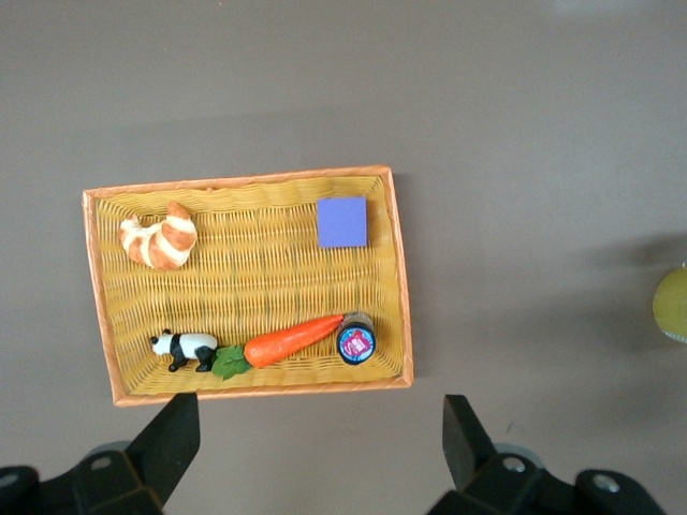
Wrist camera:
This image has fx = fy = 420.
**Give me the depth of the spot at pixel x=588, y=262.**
0.582m

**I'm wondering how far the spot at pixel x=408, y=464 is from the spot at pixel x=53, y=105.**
0.716m

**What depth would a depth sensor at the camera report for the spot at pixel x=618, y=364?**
0.592m

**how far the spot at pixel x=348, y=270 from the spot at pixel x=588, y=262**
0.339m

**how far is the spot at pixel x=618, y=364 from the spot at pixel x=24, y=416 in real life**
0.867m

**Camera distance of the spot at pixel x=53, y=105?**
0.573m

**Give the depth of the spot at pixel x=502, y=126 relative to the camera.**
0.570m

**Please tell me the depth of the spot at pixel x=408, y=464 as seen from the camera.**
0.605m

